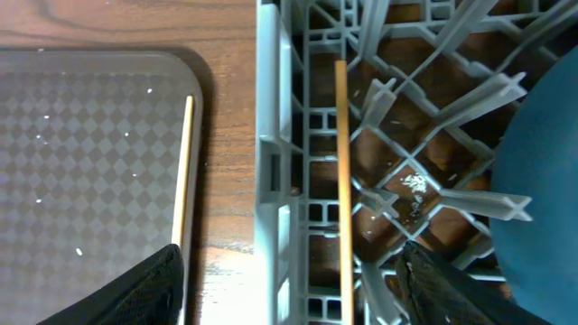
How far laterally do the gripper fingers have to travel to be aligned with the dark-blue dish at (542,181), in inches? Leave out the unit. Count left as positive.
-4.4
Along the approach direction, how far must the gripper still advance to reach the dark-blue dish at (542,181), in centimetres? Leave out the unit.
4.1
